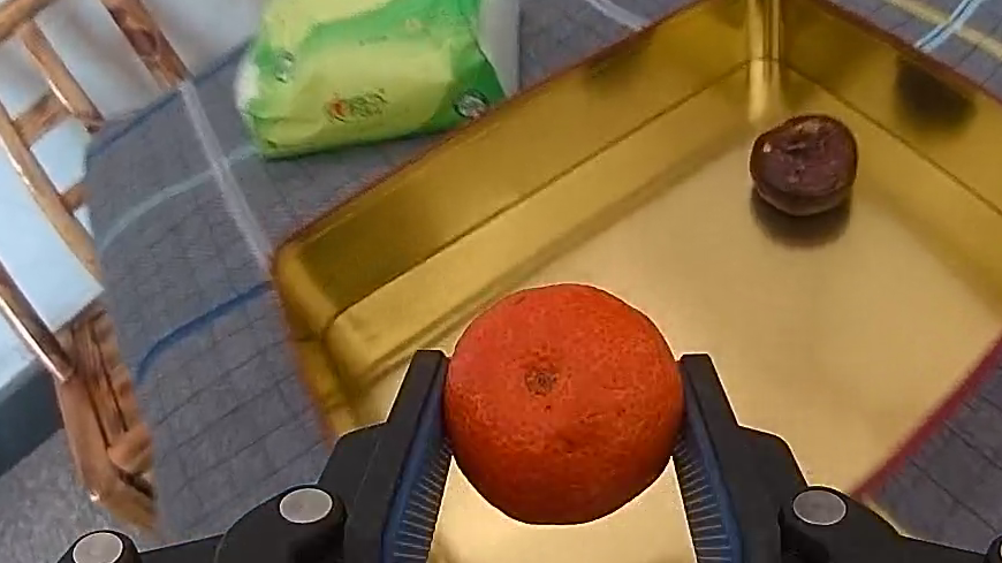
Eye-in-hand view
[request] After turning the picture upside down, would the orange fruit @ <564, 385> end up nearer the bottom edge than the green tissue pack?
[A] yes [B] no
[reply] [B]
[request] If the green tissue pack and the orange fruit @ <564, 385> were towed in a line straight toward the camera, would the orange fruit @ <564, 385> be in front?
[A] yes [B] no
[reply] [A]
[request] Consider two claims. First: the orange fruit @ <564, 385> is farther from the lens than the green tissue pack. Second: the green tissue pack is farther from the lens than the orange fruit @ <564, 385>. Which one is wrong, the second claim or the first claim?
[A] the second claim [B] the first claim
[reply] [B]
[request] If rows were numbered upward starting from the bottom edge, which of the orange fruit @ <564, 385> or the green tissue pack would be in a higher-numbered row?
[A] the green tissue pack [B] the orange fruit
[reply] [A]
